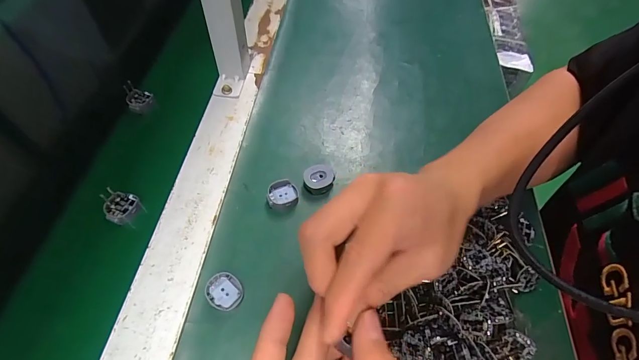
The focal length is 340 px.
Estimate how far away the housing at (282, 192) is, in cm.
31.1
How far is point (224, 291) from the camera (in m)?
0.258
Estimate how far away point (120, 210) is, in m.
0.293
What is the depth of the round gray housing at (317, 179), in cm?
31.9
